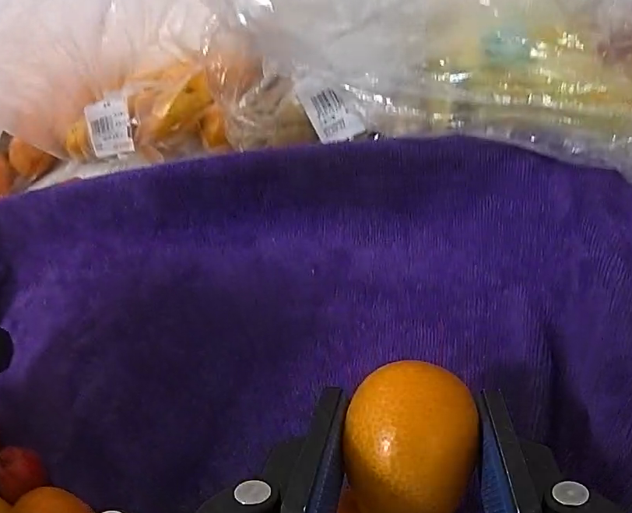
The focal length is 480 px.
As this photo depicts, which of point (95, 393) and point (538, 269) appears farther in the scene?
point (95, 393)

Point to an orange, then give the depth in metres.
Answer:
(411, 448), 0.091 metres

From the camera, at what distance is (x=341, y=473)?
9.7 cm

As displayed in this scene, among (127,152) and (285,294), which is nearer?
(285,294)

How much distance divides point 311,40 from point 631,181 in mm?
135

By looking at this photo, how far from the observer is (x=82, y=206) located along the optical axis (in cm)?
23.3

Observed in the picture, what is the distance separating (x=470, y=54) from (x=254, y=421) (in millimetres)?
149

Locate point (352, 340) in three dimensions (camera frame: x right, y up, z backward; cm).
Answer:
(1.3, -2.9, -16.5)

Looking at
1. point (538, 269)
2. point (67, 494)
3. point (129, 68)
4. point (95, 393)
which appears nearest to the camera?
point (67, 494)

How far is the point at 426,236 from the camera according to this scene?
184mm

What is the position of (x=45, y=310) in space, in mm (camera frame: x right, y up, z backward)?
(-145, -25, -223)

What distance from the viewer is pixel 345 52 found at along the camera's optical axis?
0.587 feet

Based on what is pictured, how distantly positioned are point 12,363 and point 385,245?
0.638 feet

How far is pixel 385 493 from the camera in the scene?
0.297ft

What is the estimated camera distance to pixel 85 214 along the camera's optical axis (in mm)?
234

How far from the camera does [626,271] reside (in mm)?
120

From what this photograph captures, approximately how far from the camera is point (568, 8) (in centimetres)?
12.3

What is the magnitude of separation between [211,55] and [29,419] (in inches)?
7.26
